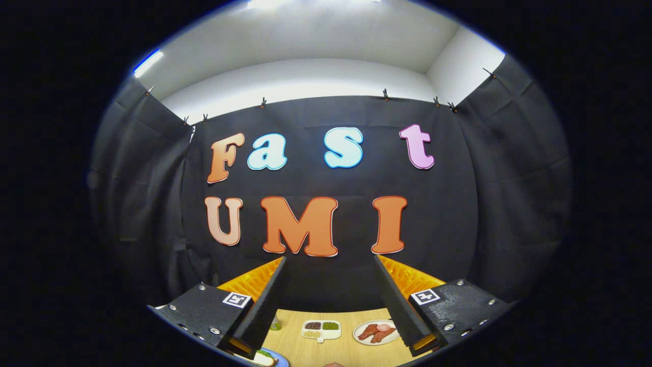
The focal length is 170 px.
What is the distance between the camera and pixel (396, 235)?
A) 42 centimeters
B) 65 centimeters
B) 65 centimeters

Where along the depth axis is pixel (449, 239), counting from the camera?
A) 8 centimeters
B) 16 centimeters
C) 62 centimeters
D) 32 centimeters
C) 62 centimeters

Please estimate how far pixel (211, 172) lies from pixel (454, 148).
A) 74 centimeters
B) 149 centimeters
B) 149 centimeters

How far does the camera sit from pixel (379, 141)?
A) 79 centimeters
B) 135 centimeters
A) 79 centimeters

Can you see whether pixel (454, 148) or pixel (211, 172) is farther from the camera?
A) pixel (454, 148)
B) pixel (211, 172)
B) pixel (211, 172)

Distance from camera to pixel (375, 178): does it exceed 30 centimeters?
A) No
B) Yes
B) Yes

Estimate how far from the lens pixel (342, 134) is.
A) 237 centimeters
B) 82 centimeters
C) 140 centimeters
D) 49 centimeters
B) 82 centimeters

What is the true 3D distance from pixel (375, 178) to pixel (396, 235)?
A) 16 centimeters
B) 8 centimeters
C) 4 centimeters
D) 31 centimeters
D) 31 centimeters

